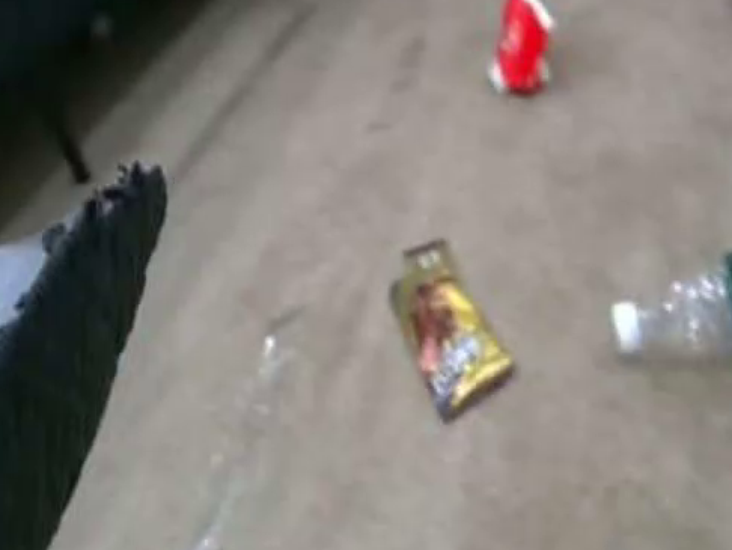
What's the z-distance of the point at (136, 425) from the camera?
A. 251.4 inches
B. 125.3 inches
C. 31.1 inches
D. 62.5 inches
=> C
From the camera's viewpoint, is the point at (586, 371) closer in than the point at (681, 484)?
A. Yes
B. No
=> B
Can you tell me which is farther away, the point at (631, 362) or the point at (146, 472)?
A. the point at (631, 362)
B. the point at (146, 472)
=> B
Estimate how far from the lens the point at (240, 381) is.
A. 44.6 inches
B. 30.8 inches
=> B
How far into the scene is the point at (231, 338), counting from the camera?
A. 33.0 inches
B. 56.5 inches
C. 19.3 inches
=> A
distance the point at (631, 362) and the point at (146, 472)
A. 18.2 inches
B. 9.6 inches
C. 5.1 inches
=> A
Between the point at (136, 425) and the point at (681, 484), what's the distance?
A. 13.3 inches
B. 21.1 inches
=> B
